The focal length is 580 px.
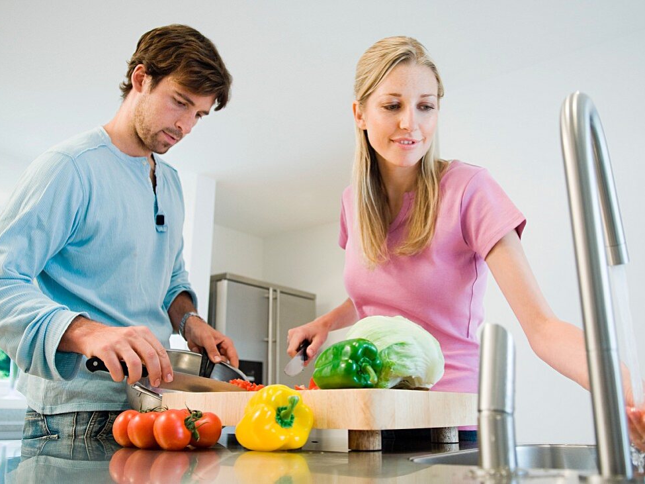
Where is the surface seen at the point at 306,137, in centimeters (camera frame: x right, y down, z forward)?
(-11, -73, 405)

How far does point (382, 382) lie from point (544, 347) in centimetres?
26

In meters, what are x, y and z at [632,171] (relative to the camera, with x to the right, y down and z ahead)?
(1.47, -0.33, 2.72)

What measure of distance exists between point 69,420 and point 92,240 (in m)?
0.37

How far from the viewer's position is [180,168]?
15.0 ft

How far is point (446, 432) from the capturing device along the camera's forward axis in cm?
100

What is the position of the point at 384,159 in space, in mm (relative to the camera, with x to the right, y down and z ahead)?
(148, -197, 1394)

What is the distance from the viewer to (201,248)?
4530 mm

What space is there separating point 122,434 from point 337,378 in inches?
15.0

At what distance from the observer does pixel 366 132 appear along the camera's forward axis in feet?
4.63

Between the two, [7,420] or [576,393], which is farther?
[7,420]

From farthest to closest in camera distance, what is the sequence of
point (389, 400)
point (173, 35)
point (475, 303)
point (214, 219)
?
point (214, 219) → point (173, 35) → point (475, 303) → point (389, 400)

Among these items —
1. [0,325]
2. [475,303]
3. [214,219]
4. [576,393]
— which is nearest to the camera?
[0,325]

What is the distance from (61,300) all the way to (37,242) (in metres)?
0.17

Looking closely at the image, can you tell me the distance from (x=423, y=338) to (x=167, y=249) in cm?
69

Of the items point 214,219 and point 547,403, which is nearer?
point 547,403

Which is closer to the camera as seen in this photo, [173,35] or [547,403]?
[173,35]

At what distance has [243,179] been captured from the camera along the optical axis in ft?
15.7

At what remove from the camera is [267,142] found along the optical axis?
163 inches

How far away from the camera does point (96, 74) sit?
3305 mm

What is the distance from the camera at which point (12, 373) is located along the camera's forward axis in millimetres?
4043

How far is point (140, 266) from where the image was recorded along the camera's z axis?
4.29ft

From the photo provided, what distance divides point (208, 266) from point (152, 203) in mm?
3228
